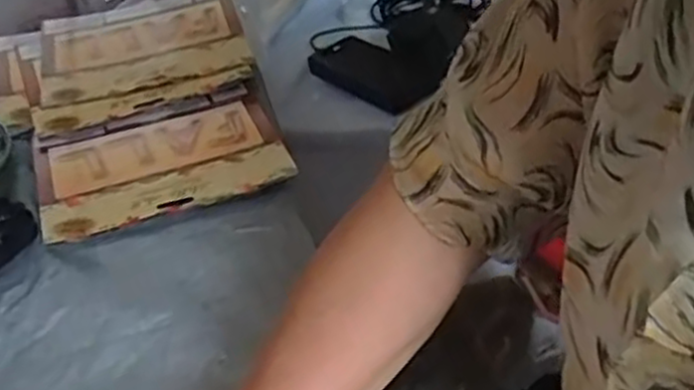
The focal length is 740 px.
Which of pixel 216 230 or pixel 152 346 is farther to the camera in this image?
pixel 216 230

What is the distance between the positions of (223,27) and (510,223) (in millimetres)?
446

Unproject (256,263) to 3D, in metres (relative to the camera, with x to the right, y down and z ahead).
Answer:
(-0.065, 0.049, 0.531)

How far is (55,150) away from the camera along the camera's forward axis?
0.62 meters

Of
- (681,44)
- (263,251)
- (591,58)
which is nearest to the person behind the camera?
(681,44)

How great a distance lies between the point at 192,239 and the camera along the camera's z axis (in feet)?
1.77

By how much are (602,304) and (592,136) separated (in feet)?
0.24

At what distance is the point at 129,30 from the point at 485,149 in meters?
0.51

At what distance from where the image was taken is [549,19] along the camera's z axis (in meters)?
0.33

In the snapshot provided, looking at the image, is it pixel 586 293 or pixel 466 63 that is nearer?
pixel 586 293

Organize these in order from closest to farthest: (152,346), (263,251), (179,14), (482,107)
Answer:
(482,107)
(152,346)
(263,251)
(179,14)

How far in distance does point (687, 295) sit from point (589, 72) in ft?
0.34

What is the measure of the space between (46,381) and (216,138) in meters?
0.25

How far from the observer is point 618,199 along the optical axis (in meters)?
0.31

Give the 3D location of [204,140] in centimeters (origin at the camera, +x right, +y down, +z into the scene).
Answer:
(-12.1, -4.6, 62.8)

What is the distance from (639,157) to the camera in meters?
0.30

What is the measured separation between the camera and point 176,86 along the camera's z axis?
0.68 metres

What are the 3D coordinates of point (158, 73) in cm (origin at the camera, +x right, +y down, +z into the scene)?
(-17.7, -11.4, 69.4)

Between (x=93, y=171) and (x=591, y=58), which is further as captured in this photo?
(x=93, y=171)

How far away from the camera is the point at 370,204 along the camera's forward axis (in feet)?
1.35

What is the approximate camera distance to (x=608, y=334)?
31.3 centimetres

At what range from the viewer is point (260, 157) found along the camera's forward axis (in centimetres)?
59.9
